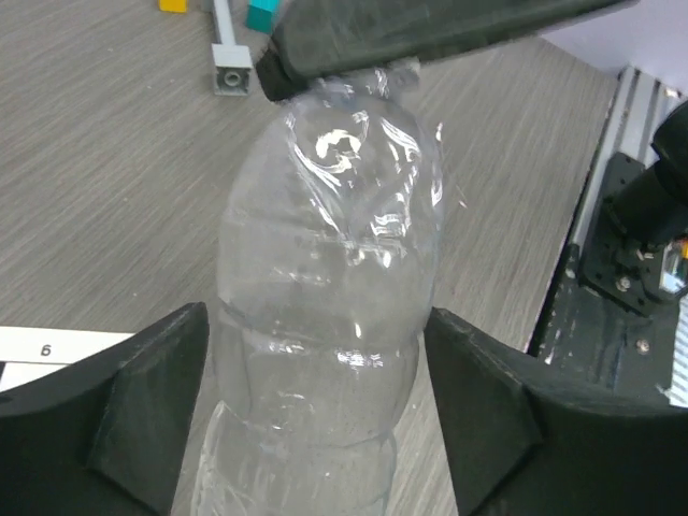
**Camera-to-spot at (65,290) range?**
It's 11.2 inches away.

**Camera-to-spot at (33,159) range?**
It's 12.9 inches away.

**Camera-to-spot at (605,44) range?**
It's 24.7 inches away.

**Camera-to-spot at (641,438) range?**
It's 2.0 inches away.

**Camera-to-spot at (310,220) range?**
It's 4.3 inches away.

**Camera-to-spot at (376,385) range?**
It's 4.7 inches away.

